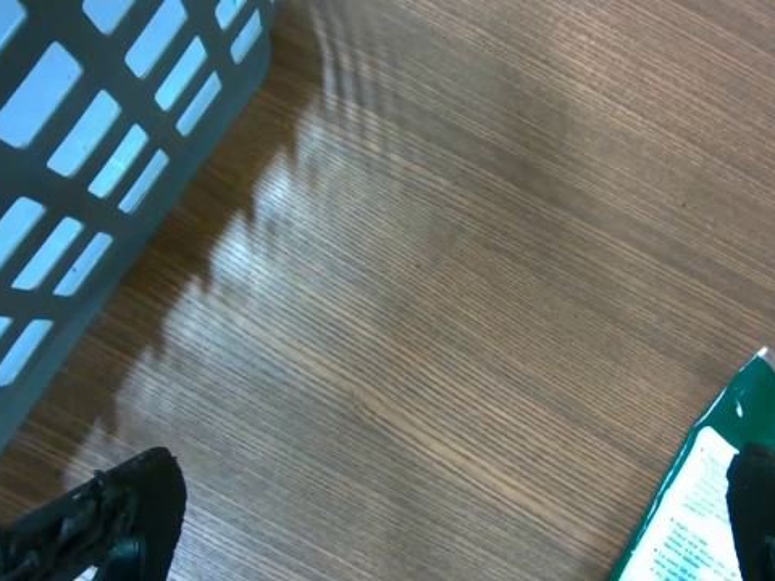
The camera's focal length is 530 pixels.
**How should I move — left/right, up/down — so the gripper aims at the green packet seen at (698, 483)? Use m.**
Right by 0.111 metres; down by 0.112 metres.

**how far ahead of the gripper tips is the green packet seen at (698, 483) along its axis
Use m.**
0.105 metres.

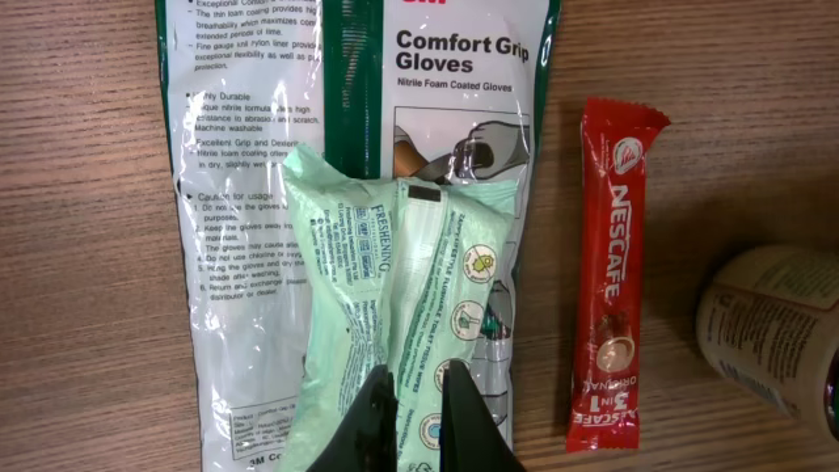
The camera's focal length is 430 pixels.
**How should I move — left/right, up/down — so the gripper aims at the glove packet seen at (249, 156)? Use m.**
Left by 0.059 metres; up by 0.032 metres.

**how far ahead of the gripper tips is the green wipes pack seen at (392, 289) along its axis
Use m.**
0.040 metres.

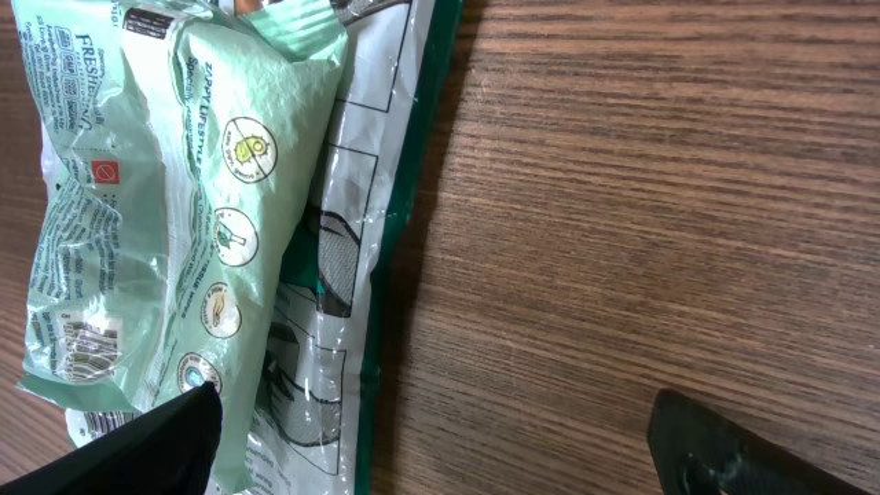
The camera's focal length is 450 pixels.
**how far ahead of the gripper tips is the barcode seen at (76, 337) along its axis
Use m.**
0.029 metres.

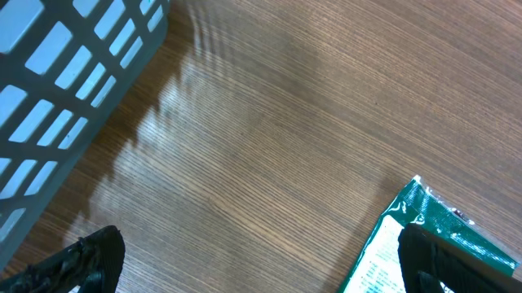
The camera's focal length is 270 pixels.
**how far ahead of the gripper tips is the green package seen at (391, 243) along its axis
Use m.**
0.106 metres.

